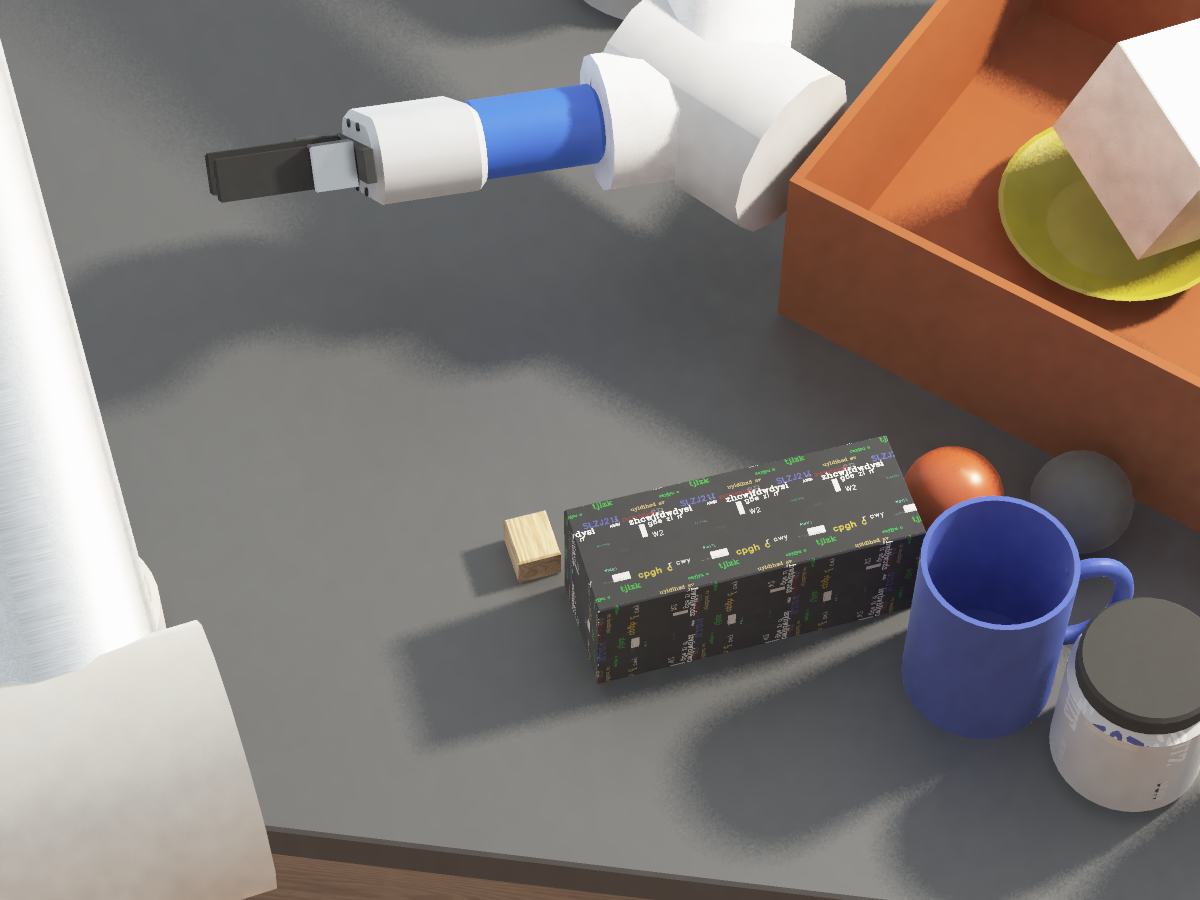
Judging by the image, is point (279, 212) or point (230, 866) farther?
point (279, 212)

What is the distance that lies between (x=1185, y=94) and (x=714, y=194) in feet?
0.89

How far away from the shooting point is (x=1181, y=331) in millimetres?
1743

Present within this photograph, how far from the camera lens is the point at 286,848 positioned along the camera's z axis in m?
1.57

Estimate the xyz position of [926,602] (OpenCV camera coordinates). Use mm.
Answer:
(166, 78, 1526)

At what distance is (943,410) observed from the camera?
171.3 centimetres

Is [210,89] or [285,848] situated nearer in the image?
[285,848]

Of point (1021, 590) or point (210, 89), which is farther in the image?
point (210, 89)

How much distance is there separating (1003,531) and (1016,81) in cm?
39.6

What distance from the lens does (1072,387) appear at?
1639 millimetres

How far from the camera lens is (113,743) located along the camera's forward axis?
809mm

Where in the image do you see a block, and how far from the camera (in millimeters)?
(532, 546), 1634 millimeters

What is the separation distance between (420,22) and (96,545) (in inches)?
42.18

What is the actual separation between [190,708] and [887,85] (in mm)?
974

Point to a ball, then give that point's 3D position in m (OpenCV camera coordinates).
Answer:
(1085, 497), at (0.262, 0.026, 1.615)

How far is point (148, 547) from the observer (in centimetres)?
165.7

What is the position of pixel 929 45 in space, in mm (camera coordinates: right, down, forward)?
(191, -235, 1741)

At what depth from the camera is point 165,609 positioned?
5.361 feet

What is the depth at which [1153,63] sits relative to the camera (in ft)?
5.51
